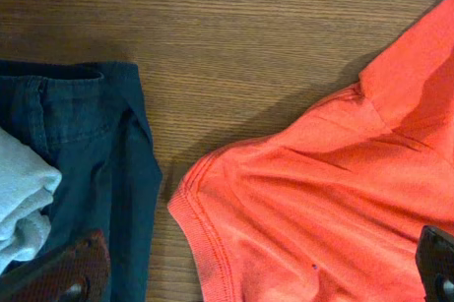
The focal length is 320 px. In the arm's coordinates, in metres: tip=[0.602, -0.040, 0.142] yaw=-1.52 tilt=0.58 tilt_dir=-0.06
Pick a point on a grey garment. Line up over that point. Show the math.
Grey garment: at (4, 181)
Spot straight below the gripper: (249, 200)
Error right in the picture ≈ -0.122 m
Error up in the picture ≈ 0.015 m
Picture right, in the arm's axes = (cos(yaw), sin(yaw)) = (cos(-1.52), sin(-1.52)) = (0.051, -0.999)
Picture up, in the arm's axes = (-sin(yaw), cos(yaw)) = (0.999, 0.051)
Move = error right · picture right + error up · picture up = -0.122 · (0.051, -0.999) + 0.015 · (0.999, 0.051) = (0.009, 0.123) m
Goal = tip + move = (0.602, -0.040) + (0.009, 0.123) = (0.611, 0.083) m
Distance to move = √(0.009² + 0.123²) = 0.123 m
Lined up to begin with (within 0.02 m)? 0.123 ≥ 0.02, so no
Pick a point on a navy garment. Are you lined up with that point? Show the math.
Navy garment: at (68, 107)
Spot straight below the gripper: (249, 200)
Error right in the picture ≈ -0.109 m
Error up in the picture ≈ 0.058 m
Picture right, in the arm's axes = (cos(yaw), sin(yaw)) = (cos(-1.52), sin(-1.52)) = (0.051, -0.999)
Picture up, in the arm's axes = (-sin(yaw), cos(yaw)) = (0.999, 0.051)
Move = error right · picture right + error up · picture up = -0.109 · (0.051, -0.999) + 0.058 · (0.999, 0.051) = (0.052, 0.112) m
Goal = tip + move = (0.602, -0.040) + (0.052, 0.112) = (0.654, 0.072) m
Distance to move = √(0.052² + 0.112²) = 0.123 m
Lined up (within 0.02 m)? 0.123 ≥ 0.02, so no
